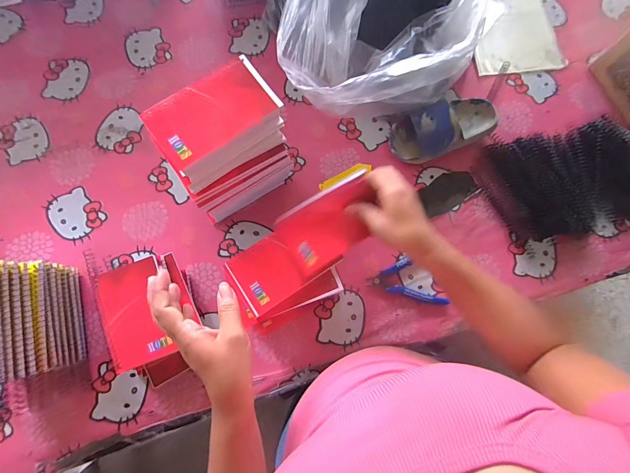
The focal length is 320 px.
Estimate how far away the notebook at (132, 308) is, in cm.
41.9
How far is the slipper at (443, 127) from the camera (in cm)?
51.9
